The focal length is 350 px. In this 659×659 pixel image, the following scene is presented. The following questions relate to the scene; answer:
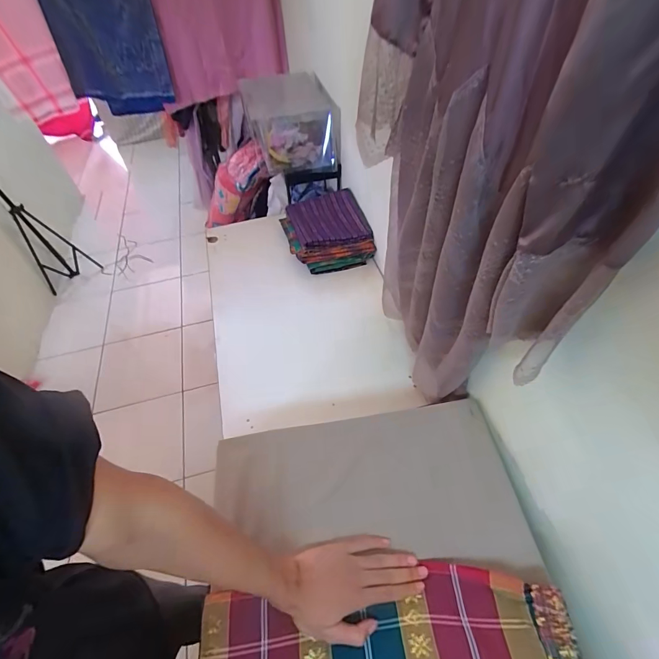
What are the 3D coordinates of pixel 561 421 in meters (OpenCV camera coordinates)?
(0.292, 0.115, 0.445)

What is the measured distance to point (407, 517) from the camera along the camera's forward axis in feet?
1.829

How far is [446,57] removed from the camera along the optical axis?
1.501 ft

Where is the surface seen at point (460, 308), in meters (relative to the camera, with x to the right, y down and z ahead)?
(0.212, -0.034, 0.577)

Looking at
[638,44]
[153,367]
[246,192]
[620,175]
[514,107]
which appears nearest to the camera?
[638,44]

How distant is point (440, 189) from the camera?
520 mm

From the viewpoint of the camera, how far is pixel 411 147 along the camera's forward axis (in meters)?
0.602

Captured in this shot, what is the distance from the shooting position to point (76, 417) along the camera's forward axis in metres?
0.273

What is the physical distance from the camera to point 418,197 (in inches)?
23.39

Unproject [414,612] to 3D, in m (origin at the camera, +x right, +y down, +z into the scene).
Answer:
(0.113, 0.380, 0.475)

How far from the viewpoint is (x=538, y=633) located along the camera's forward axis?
1.466 feet

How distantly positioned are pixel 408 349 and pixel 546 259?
1.790 ft

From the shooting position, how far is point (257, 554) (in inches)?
15.58

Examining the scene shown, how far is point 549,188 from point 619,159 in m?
0.049

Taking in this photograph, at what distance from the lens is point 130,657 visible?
1.296 feet

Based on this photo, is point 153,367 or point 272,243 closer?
point 272,243

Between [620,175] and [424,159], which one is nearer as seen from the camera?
[620,175]

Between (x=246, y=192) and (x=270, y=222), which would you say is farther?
(x=246, y=192)

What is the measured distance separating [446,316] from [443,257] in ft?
0.402

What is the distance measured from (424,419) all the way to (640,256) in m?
0.424

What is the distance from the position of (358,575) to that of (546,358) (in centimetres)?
38.0

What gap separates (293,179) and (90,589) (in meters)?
1.310

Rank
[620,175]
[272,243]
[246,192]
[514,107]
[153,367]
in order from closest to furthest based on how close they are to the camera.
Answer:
[620,175] < [514,107] < [272,243] < [153,367] < [246,192]
